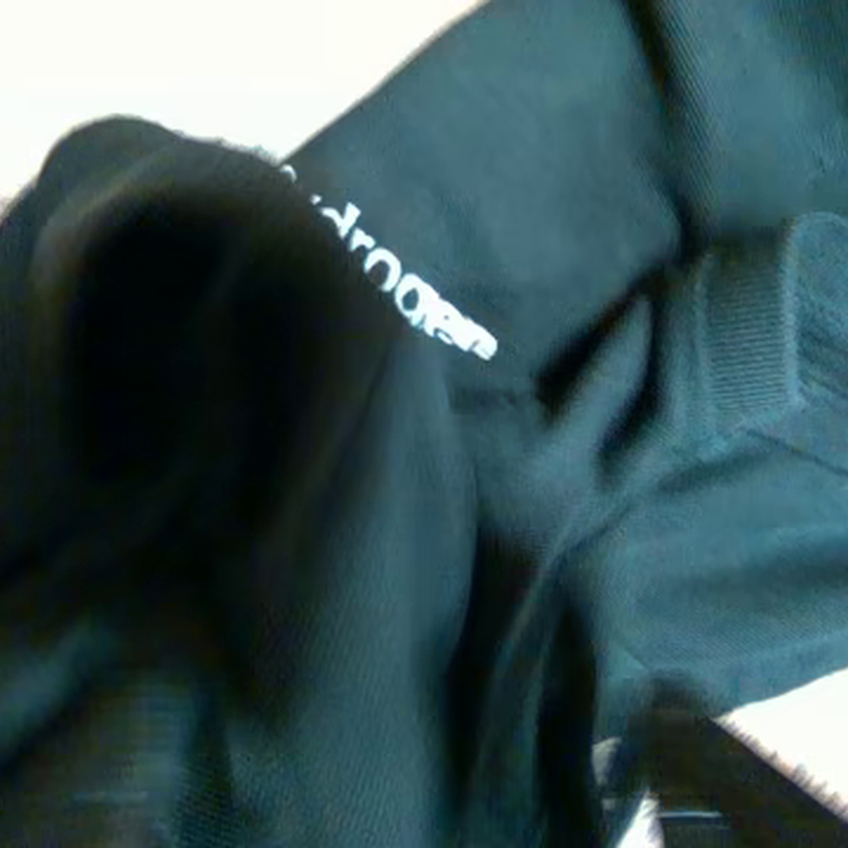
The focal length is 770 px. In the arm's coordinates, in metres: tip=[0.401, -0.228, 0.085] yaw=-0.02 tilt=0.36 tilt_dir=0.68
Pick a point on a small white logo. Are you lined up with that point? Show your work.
Small white logo: at (434, 316)
Where the gripper would land: (361, 625)
Offset right in the picture ≈ 0.026 m
Offset up in the picture ≈ 0.042 m
Picture right, in the arm's axes = (cos(yaw), sin(yaw)) = (cos(-0.02), sin(-0.02)) = (1.000, -0.020)
Picture up, in the arm's axes = (-sin(yaw), cos(yaw)) = (0.020, 1.000)
Move = offset right · picture right + offset up · picture up = 0.026 · (1.000, -0.020) + 0.042 · (0.020, 1.000) = (0.027, 0.041) m
Goal = tip + move = (0.401, -0.228) + (0.027, 0.041) = (0.428, -0.187) m
Length of the move = √(0.027² + 0.041²) = 0.049 m
Lined up (within 0.02 m)? 0.049 ≥ 0.02, so no
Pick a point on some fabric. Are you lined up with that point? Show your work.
Fabric: at (161, 554)
Where the gripper would land: (361, 625)
Offset right in the picture ≈ -0.028 m
Offset up in the picture ≈ 0.004 m
Picture right, in the arm's axes = (cos(yaw), sin(yaw)) = (cos(-0.02), sin(-0.02)) = (1.000, -0.020)
Picture up, in the arm's axes = (-sin(yaw), cos(yaw)) = (0.020, 1.000)
Move = offset right · picture right + offset up · picture up = -0.028 · (1.000, -0.020) + 0.004 · (0.020, 1.000) = (-0.028, 0.005) m
Goal = tip + move = (0.401, -0.228) + (-0.028, 0.005) = (0.373, -0.223) m
Length of the move = √((-0.028)² + 0.005²) = 0.028 m
Lined up (within 0.02 m)? 0.028 ≥ 0.02, so no
